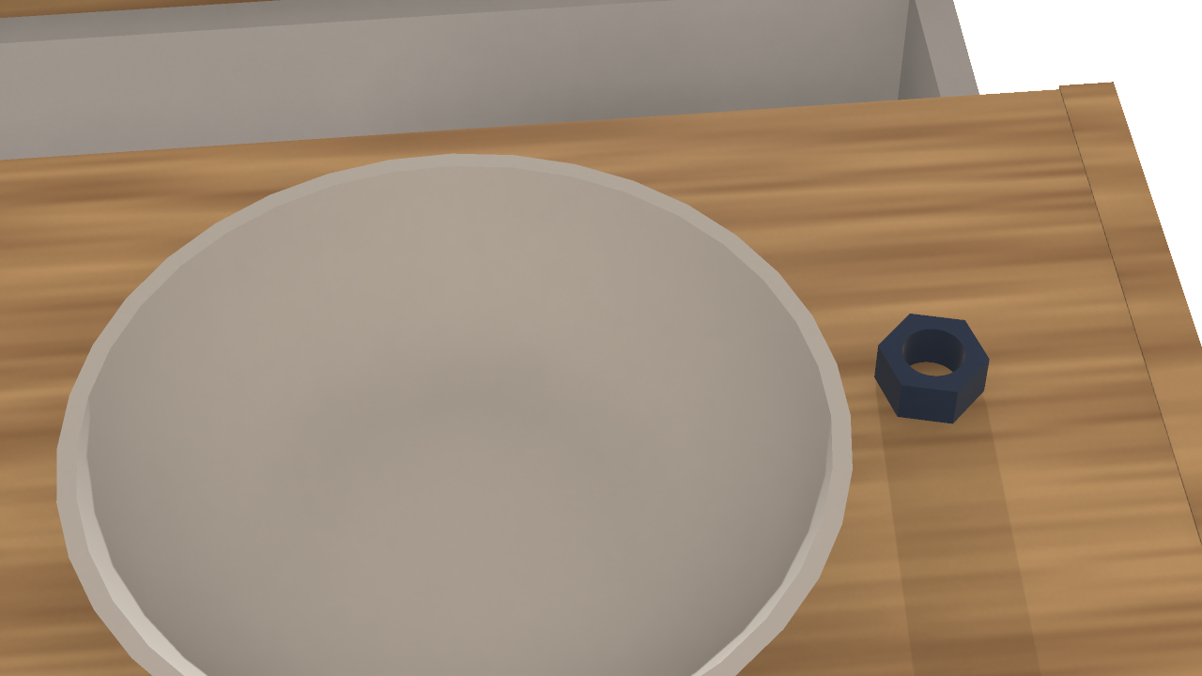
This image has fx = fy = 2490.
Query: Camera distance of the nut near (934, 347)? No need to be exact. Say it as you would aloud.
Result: seventeen inches
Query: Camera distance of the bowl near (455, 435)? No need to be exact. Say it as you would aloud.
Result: sixteen inches
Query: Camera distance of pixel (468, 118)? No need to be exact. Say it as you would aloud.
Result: twenty-one inches
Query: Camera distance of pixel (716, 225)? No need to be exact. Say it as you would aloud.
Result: sixteen inches
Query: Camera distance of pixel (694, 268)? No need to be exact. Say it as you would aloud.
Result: sixteen inches
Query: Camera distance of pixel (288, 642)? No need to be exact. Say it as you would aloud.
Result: fifteen inches
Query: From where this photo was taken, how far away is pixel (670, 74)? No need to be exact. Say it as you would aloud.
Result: twenty-one inches
